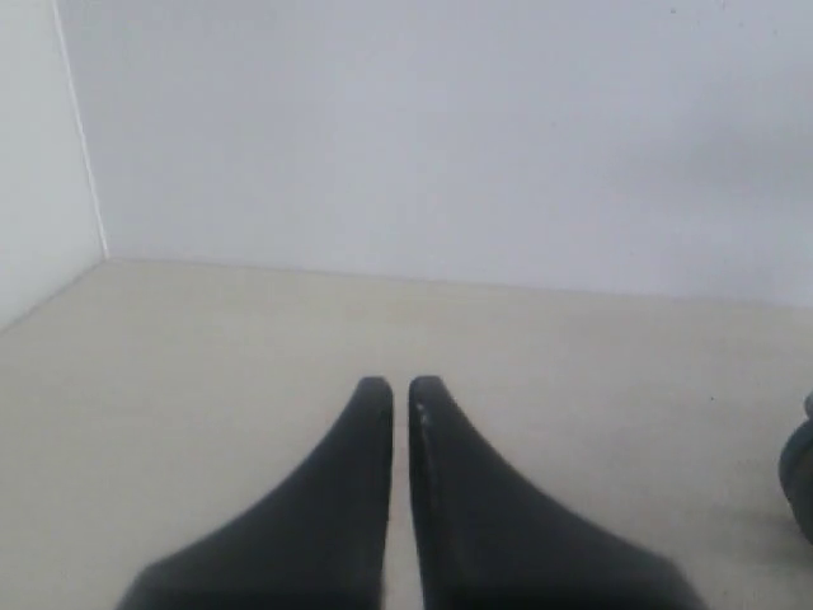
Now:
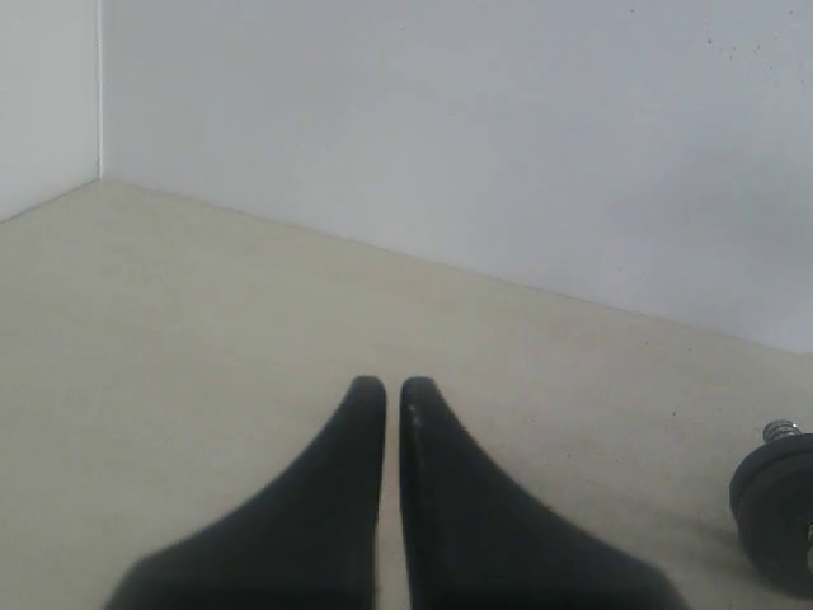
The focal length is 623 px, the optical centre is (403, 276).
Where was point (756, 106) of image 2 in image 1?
[737, 73]
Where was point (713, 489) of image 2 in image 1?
[763, 473]
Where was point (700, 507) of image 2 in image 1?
[753, 494]
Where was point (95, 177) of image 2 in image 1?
[101, 258]
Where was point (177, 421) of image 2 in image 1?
[210, 495]
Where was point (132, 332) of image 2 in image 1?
[155, 410]
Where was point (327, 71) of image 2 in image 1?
[304, 117]
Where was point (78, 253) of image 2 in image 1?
[93, 338]
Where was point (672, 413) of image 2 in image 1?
[709, 398]
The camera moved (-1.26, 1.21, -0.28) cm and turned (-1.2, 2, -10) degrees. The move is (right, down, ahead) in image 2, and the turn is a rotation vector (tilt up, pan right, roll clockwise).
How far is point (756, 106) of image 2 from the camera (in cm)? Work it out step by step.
Same point in image 1: (737, 73)
Lens distortion: small
Corrected for the turn = (737, 73) rotated by (1.2, -2, 10) degrees = (742, 121)
Parallax in y = 121 - 106 = 15 px
Pixels from centre = 121 - 276 = -155 px
Depth = (focal length · move down - pixels from centre · move ahead) / parallax = (623 · 1.21 - (-155) · (-0.28)) / 15 = (753.83 - 43.4) / 15 = 710.43 / 15 = 47.4 cm
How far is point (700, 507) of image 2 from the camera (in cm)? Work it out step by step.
Same point in image 1: (753, 494)
Lens distortion: small
Corrected for the turn = (753, 494) rotated by (1.2, -2, 10) degrees = (682, 530)
Parallax in y = 530 - 507 = 23 px
Pixels from centre = 530 - 276 = 254 px
Depth = (focal length · move down - pixels from centre · move ahead) / parallax = (623 · 1.21 - 254 · (-0.28)) / 23 = (753.83 - (-71.12)) / 23 = 824.95 / 23 = 35.9 cm
